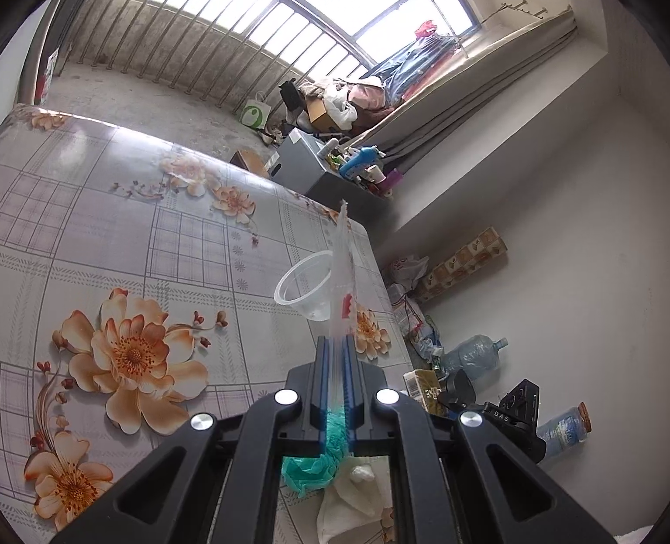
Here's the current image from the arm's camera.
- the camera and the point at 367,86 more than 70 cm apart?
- yes
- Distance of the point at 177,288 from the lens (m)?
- Depth: 0.227 m.
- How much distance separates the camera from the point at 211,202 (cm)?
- It's about 32.9 cm away.
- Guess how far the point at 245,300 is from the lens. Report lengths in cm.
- 28.1 cm from the camera.
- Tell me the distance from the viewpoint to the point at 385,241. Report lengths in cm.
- I'd say 156.1 cm.
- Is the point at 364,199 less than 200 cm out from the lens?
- yes
